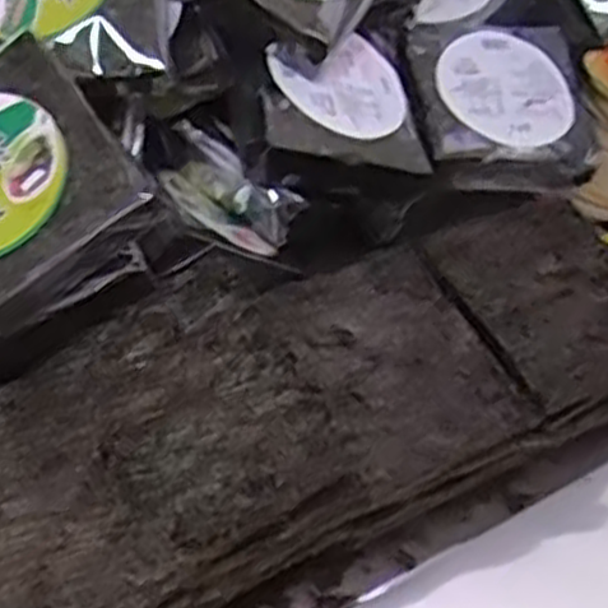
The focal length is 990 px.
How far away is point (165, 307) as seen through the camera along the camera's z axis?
29.47 inches

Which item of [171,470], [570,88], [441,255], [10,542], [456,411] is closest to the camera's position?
[10,542]

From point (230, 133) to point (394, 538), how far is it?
0.44 m

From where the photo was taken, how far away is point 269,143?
3.080ft

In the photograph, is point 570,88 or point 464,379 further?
point 570,88

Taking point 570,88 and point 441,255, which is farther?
point 570,88

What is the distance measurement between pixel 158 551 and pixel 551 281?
1.570ft

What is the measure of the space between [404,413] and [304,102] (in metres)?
0.36

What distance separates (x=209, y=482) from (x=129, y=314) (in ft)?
0.49

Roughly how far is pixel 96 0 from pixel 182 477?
0.42 meters

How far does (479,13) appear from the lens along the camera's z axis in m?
1.20

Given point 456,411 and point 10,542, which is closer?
point 10,542

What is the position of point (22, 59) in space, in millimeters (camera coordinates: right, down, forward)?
(-224, -194, 764)

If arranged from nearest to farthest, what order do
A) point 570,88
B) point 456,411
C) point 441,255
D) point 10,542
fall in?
point 10,542 < point 456,411 < point 441,255 < point 570,88

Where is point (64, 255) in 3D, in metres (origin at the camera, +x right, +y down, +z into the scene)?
(-0.175, -0.035, 0.709)

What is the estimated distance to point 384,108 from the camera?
1.02 meters

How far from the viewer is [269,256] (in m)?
0.98

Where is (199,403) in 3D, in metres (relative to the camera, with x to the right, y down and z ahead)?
(-0.076, 0.072, 0.716)

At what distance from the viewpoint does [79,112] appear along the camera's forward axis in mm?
734

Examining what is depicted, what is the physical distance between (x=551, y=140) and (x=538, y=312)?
0.899ft

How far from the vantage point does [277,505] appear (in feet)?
2.21

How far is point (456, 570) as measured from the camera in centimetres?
86.7

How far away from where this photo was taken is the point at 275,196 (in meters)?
0.99
